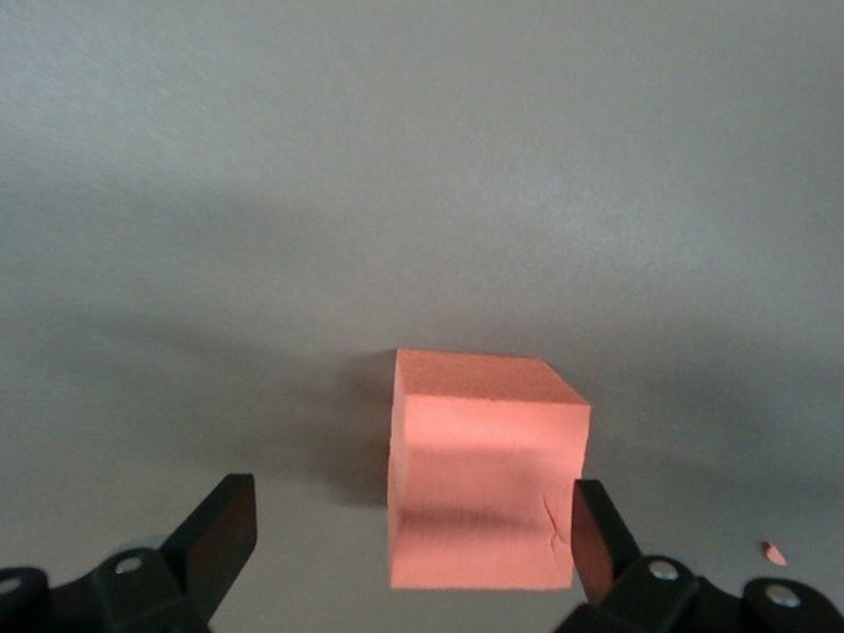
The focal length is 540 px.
Operator: how much do we shift the wrist sideways to center the fingers on the orange block at (485,474)
Use centimetres. Roughly is fine.
Robot: right by 2
Operator: Identify whether the end effector should move up or down in the wrist image to point at the orange block at (485,474).
Robot: up
